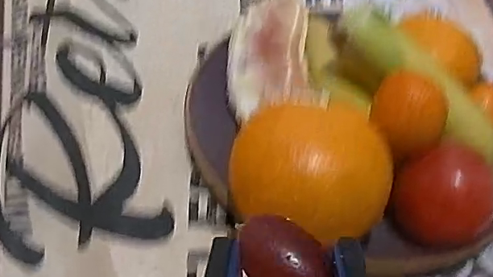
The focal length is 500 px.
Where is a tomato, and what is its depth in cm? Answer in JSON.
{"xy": [444, 194], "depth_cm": 20.4}
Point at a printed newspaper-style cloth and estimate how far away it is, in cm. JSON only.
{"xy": [31, 124], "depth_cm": 23.9}
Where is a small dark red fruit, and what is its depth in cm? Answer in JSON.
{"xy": [287, 261], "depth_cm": 11.3}
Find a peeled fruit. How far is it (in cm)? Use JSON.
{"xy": [269, 55], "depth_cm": 26.5}
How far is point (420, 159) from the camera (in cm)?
21.3
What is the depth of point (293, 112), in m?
0.192
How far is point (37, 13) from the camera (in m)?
0.303
